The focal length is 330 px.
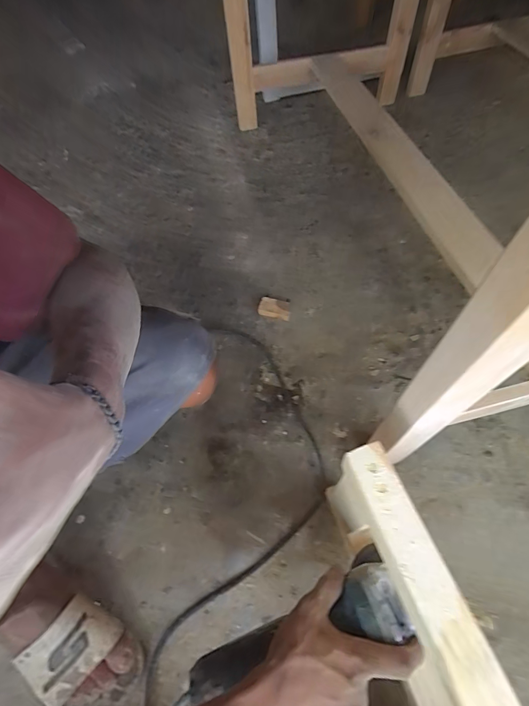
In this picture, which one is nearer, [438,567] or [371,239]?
[438,567]

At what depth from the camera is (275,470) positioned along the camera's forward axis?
22.47 inches

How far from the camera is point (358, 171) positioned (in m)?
0.945

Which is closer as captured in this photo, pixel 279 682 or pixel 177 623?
pixel 279 682

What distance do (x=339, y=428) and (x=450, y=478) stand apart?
19.8 centimetres

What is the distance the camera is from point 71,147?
3.739 ft

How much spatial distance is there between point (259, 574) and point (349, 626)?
21.4 cm

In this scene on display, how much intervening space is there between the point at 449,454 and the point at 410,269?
42.0cm

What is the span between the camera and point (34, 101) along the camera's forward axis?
3.891 feet

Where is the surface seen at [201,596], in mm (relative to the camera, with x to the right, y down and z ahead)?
(-90, 351, 499)

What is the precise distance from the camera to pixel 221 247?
827 millimetres

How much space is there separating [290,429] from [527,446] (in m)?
0.413

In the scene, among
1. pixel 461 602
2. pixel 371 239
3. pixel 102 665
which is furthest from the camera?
pixel 371 239

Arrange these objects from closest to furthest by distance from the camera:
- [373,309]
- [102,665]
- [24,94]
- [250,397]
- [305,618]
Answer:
1. [305,618]
2. [102,665]
3. [250,397]
4. [373,309]
5. [24,94]

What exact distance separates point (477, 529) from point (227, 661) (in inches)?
16.50

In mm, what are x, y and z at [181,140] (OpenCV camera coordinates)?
(-266, -683, 1052)

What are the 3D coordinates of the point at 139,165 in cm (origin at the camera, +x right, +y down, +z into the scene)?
(-38.2, -57.9, 101.8)

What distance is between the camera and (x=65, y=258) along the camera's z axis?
0.303m

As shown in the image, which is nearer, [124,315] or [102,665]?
[124,315]

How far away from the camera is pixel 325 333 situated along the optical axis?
27.39 inches

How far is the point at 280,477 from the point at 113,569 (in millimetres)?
283

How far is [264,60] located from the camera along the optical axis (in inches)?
40.74

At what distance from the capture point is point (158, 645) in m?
0.476
